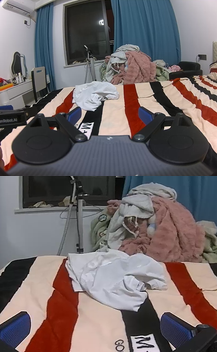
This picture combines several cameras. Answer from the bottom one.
the camera and the point at x=206, y=177 more than 0.7 m apart?
(a) Yes
(b) No
Answer: (a)
Checking: how far is the crumpled white shirt at x=115, y=278 from the striped bed blanket at x=102, y=336?
(a) 0.1 m
(b) 0.2 m
Answer: (b)
How far back from the lens is the striped bed blanket at x=102, y=336?
Answer: 0.4 m.
Guess how far the point at x=73, y=238 is from the lens.
(a) 3.2 m
(b) 1.7 m
Answer: (b)
What's the front-to-back distance from the point at x=154, y=258 to the point at x=94, y=197, relative to the camera?
(a) 0.3 m
(b) 1.3 m
(c) 0.6 m
(d) 2.8 m
Answer: (c)
which one closer to camera, the point at x=46, y=340 or the crumpled white shirt at x=115, y=278?
(a) the crumpled white shirt at x=115, y=278
(b) the point at x=46, y=340
Answer: (b)
